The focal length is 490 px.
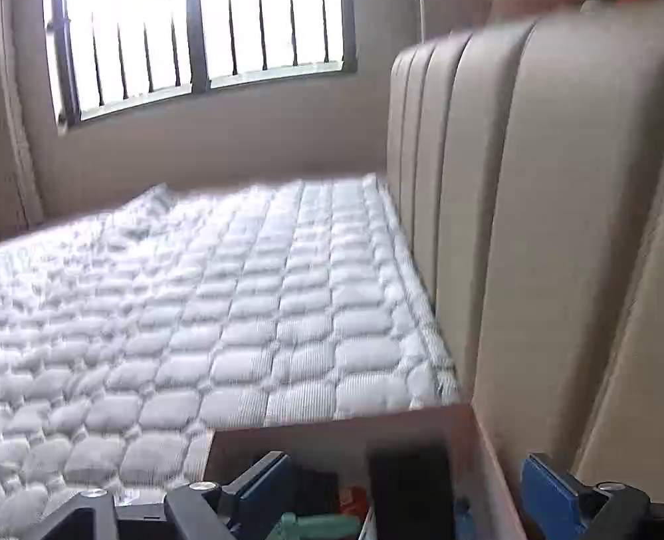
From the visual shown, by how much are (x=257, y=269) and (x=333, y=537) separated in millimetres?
561

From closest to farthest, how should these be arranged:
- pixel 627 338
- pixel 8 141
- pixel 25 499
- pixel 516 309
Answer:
1. pixel 627 338
2. pixel 516 309
3. pixel 25 499
4. pixel 8 141

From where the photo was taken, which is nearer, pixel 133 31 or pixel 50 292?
pixel 50 292

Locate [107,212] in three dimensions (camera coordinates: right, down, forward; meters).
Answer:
(-0.663, -0.185, 1.351)

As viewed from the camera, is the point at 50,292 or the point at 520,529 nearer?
the point at 520,529

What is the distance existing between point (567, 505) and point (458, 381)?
386 millimetres

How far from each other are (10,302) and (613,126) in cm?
104.1

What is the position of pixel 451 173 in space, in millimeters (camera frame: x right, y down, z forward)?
(119, -101, 490)

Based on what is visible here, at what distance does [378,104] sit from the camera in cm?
203.9

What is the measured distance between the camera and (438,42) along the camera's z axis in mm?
658

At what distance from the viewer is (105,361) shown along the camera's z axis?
23.82 inches

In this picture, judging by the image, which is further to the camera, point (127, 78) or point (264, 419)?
point (127, 78)

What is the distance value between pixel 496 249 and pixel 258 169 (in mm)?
1901

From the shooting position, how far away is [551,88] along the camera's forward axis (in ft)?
0.811

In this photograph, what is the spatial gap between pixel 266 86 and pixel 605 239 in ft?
6.689

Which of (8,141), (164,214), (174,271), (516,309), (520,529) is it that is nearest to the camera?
(520,529)

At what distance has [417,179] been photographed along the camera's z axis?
0.708 metres

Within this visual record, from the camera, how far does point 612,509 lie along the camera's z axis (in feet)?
0.234

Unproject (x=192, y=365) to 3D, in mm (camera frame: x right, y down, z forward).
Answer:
(-169, 109, 569)

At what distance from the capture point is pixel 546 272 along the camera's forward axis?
25.1 cm

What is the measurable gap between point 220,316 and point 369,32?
1.678 m

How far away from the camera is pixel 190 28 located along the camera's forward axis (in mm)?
1946

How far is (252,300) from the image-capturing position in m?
0.709
